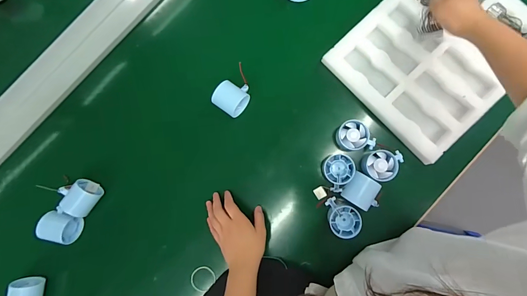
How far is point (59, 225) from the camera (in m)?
0.536
